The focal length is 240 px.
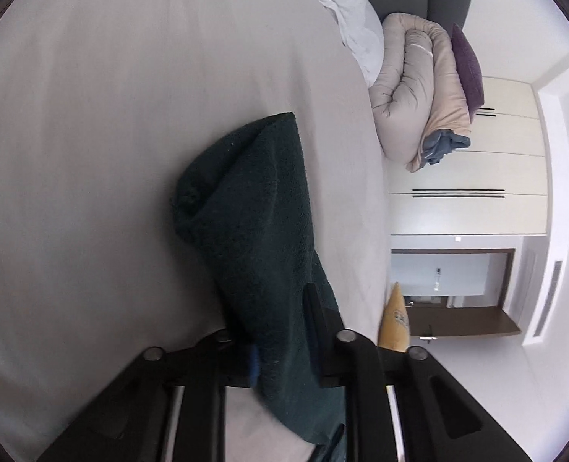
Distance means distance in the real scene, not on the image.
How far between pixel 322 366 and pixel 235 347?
33 millimetres

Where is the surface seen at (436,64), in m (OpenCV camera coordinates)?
(0.562, -0.620, 0.573)

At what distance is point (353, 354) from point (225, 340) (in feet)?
0.157

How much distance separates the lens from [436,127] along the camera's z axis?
0.646m

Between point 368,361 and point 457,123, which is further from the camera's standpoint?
point 457,123

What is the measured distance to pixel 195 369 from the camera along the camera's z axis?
6.1cm

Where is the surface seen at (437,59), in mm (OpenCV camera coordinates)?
(573, -647, 566)

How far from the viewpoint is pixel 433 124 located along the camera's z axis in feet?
2.110

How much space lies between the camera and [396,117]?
2.141ft

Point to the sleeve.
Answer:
[250, 213]

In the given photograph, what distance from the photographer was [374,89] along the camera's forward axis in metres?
0.652

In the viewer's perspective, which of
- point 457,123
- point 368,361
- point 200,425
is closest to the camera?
point 200,425

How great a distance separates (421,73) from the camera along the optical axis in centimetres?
60.0

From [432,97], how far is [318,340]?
878mm

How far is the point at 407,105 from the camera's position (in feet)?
2.079

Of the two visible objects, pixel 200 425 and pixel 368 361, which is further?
pixel 368 361

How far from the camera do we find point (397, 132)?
67.0 cm

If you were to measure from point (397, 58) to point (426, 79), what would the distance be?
0.135 metres
